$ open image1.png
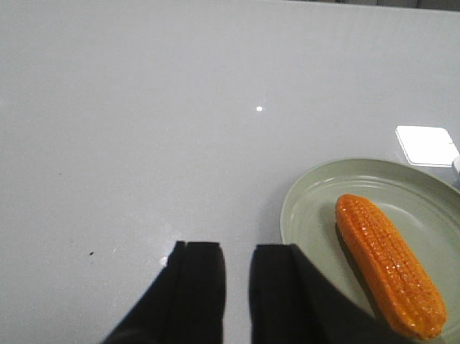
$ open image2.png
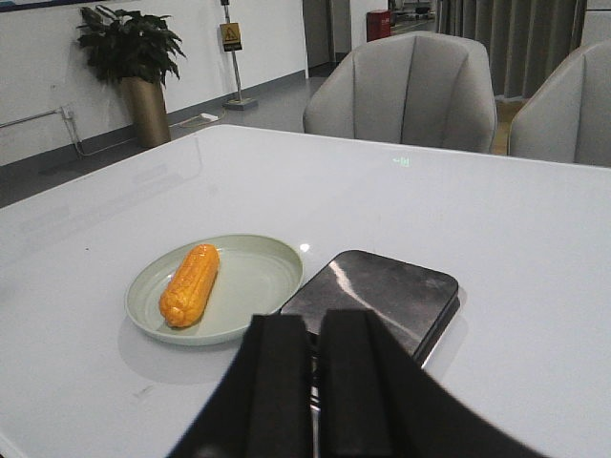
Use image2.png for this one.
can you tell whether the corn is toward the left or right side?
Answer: left
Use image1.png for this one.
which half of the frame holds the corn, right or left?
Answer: right
